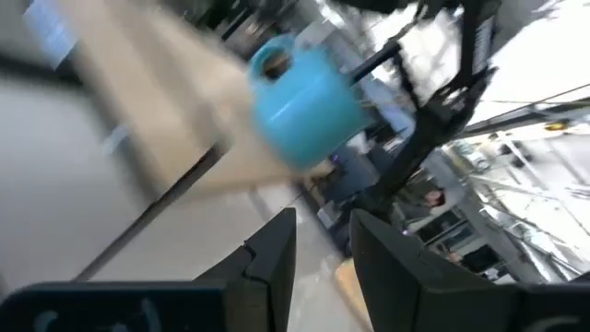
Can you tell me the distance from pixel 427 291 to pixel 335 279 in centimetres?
69.9

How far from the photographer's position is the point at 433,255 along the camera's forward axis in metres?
0.069

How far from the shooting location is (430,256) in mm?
69

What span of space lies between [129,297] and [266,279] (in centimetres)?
2.8

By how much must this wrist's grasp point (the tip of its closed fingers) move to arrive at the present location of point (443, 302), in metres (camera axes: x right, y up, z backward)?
(0.015, -0.004, 0.059)

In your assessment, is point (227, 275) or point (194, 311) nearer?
point (194, 311)

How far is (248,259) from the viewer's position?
6.7cm

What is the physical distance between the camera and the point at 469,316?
0.044 meters

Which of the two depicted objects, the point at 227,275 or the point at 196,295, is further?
the point at 227,275

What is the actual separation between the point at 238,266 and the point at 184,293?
2.9 centimetres

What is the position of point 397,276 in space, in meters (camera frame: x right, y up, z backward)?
(0.023, -0.024, -0.068)

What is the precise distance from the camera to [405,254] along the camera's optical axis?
70mm

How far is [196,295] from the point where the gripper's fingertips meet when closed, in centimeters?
7.8

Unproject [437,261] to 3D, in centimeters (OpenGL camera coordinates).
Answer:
(3.1, -2.1, -6.7)

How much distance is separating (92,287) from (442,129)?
2.191 feet

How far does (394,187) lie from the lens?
0.730m

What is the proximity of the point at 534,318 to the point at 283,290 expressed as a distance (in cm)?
5.1

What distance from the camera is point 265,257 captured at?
68 mm

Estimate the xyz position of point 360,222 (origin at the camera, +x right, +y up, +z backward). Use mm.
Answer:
(20, -17, -93)

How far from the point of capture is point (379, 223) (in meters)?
0.092

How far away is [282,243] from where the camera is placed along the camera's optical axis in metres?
0.077
